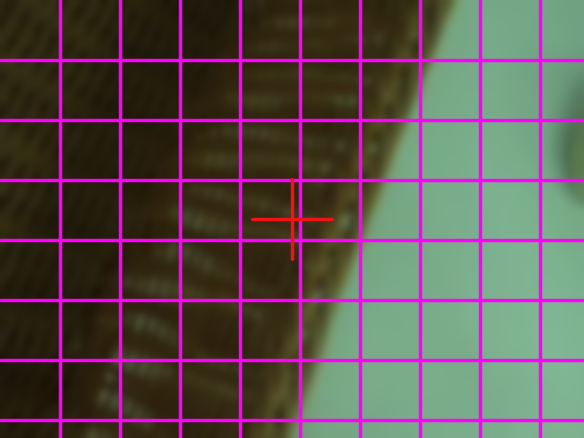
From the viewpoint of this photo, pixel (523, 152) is 48.1 centimetres away.
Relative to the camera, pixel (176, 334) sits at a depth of 31.1 centimetres.
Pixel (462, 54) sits 45.3 centimetres from the camera.
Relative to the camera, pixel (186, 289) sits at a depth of 31.6 centimetres.
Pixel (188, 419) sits 28.9 centimetres from the camera.
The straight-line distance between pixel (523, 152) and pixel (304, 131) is 19.8 centimetres.
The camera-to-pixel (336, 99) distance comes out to 31.4 centimetres.
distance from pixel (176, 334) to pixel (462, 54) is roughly 21.1 centimetres
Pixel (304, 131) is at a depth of 31.4 centimetres.
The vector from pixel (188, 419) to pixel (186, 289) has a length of 4.4 centimetres.
